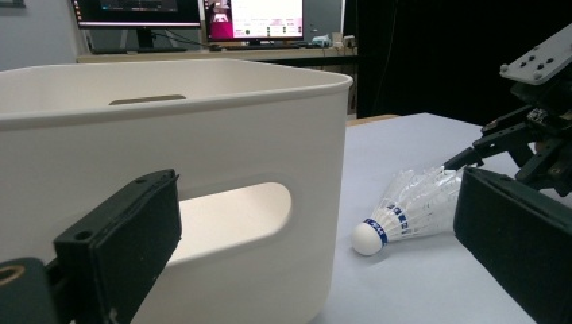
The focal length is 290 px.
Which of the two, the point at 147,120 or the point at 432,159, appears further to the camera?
the point at 432,159

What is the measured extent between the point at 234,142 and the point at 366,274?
16.9cm

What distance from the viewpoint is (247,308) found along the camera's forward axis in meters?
0.142

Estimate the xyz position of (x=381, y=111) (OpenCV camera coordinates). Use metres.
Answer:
(0.522, -0.280, 1.617)

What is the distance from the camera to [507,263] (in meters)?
0.072

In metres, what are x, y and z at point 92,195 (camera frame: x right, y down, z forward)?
(-0.061, 0.010, 0.091)

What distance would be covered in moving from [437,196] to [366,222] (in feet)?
0.210

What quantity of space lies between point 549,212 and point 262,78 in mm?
215

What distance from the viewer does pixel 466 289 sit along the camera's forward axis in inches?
8.18

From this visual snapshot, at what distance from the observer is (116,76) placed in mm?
298

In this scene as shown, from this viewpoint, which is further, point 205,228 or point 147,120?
point 205,228

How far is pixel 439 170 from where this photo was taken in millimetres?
266

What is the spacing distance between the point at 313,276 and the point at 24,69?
0.275 metres

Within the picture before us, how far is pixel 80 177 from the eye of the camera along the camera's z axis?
88mm

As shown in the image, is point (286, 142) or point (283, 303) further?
point (283, 303)

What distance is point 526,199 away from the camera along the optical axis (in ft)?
0.222

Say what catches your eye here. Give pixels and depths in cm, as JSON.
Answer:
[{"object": "shuttlecocks", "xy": [405, 208], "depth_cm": 24.6}]

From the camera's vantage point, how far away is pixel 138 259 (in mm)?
67
